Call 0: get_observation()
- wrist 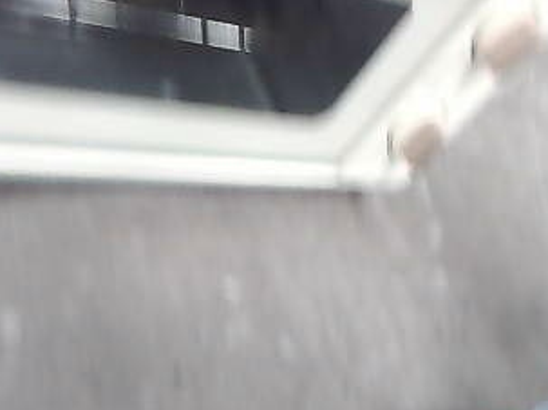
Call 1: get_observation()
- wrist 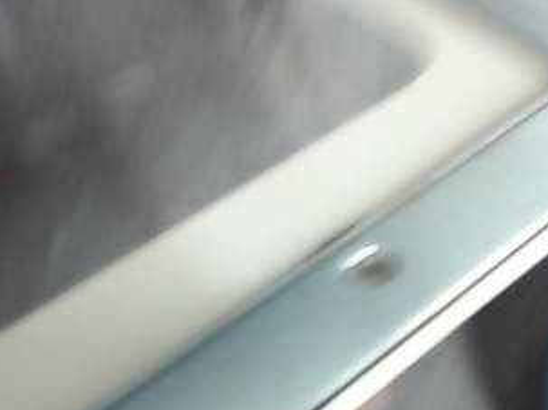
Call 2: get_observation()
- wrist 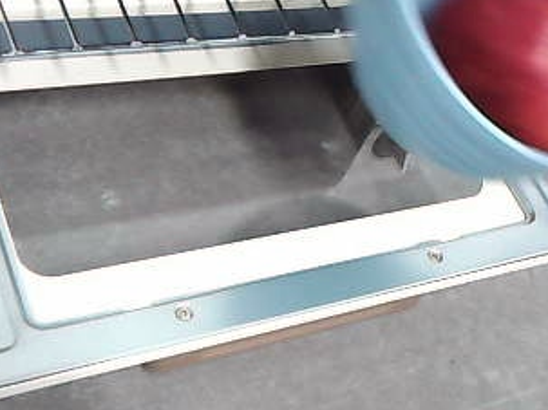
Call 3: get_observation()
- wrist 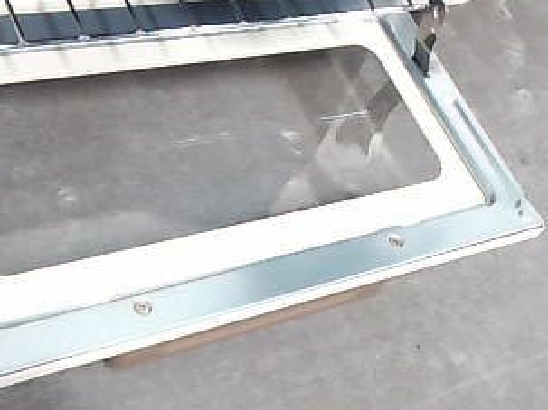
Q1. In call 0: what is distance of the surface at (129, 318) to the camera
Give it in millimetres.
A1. About 402 millimetres.

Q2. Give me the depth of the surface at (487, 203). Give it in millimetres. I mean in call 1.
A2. I'd say 151 millimetres.

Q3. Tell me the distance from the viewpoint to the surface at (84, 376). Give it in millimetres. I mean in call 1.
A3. Maybe 134 millimetres.

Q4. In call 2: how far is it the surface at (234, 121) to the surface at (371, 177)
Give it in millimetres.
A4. roughly 79 millimetres

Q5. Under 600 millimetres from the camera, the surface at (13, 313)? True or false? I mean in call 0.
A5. True

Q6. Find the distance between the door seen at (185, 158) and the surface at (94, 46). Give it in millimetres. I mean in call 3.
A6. Around 69 millimetres, point to point.

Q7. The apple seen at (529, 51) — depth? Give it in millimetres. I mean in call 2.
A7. I'd say 286 millimetres.

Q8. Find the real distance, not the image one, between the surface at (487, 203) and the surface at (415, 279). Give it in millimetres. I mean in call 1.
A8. Best guess: 23 millimetres.

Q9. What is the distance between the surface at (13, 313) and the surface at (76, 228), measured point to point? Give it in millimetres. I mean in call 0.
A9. About 64 millimetres, straight-line.

